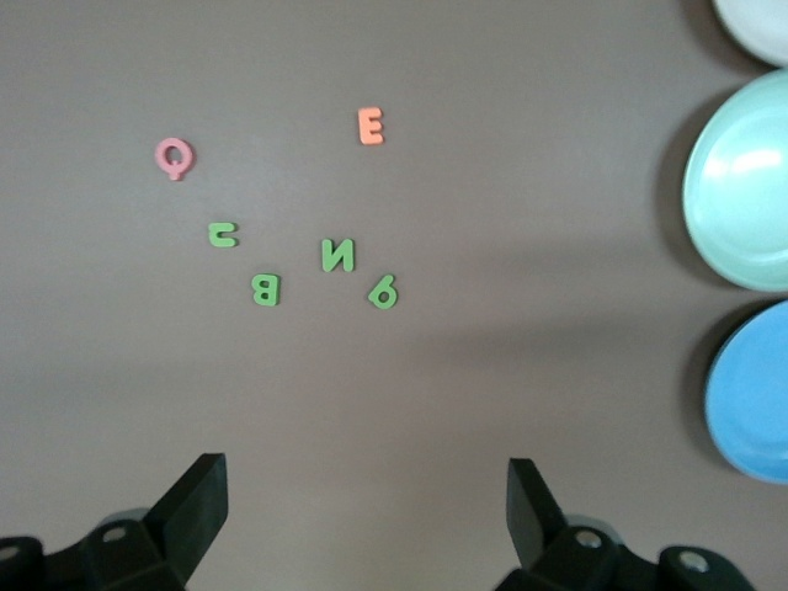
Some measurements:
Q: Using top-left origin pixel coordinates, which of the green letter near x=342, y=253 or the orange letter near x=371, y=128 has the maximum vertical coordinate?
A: the green letter
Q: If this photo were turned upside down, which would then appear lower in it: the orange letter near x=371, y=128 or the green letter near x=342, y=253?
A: the orange letter
